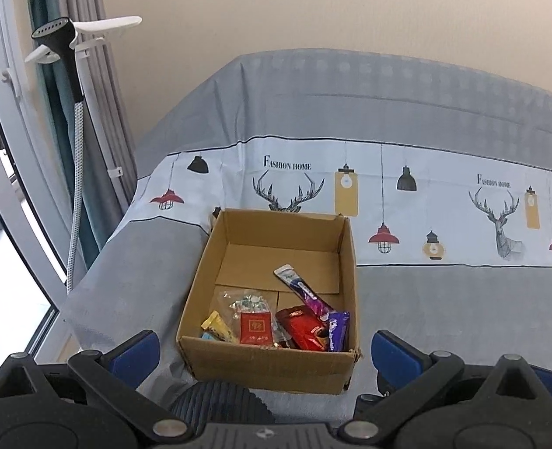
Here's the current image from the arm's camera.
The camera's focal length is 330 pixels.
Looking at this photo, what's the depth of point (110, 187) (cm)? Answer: Maybe 98.0 cm.
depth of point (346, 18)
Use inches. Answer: Depth: 32.1 in.
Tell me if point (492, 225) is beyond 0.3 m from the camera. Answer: Yes
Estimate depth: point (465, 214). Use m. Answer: About 0.787 m.
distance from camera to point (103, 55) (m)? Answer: It's about 0.909 m away.
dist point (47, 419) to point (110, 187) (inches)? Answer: Best guess: 42.1 in.
